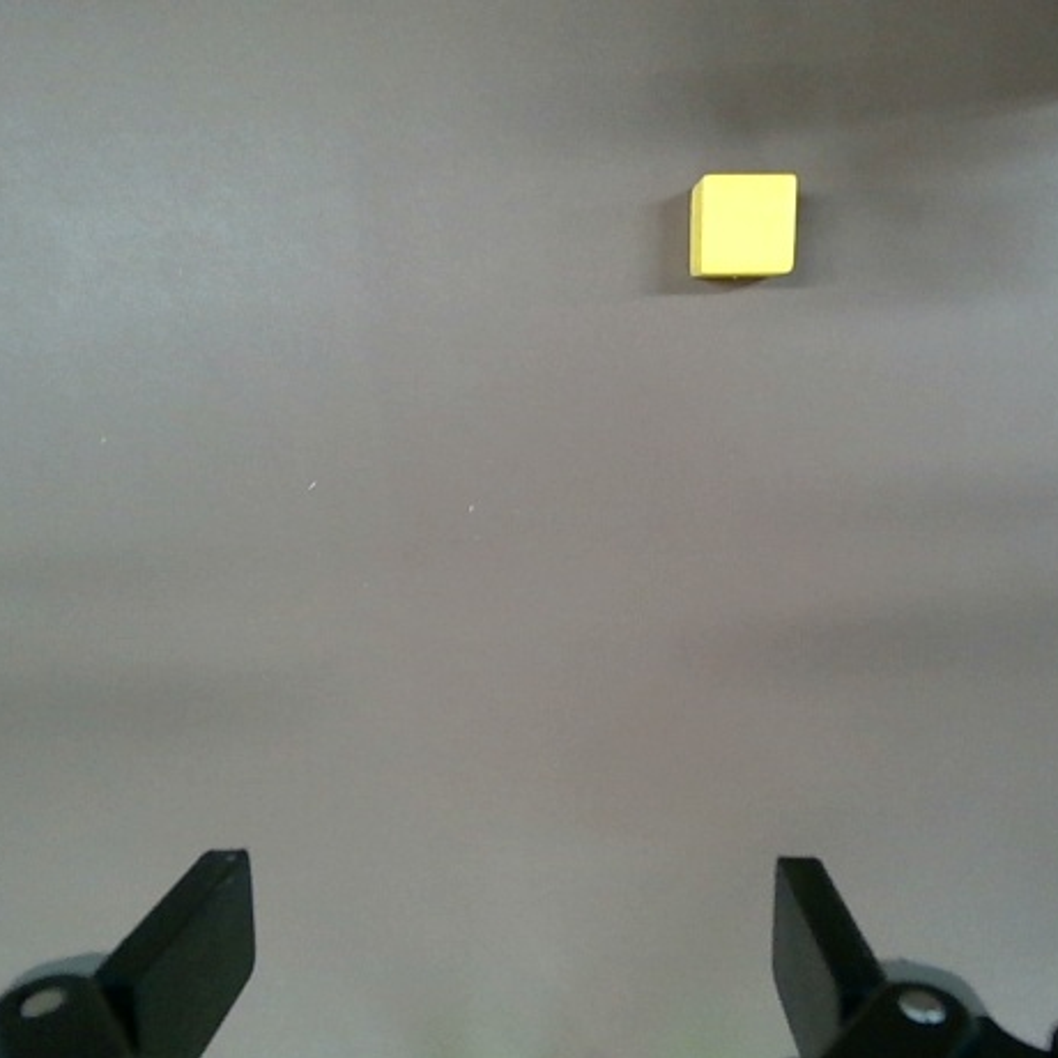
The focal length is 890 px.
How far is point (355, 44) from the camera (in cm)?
49.4
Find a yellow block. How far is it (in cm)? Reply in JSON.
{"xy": [741, 208], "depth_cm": 46.7}
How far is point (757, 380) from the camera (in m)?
0.537
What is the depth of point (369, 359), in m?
0.535
